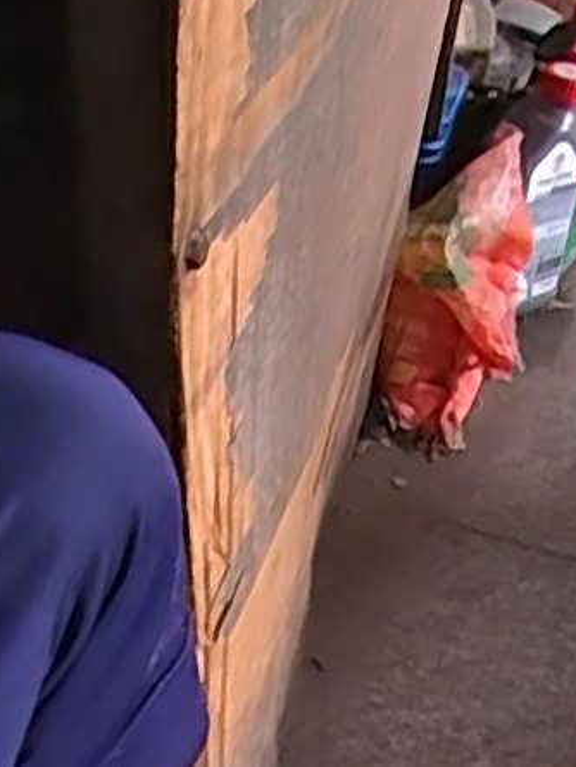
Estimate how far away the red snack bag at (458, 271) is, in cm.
103.0
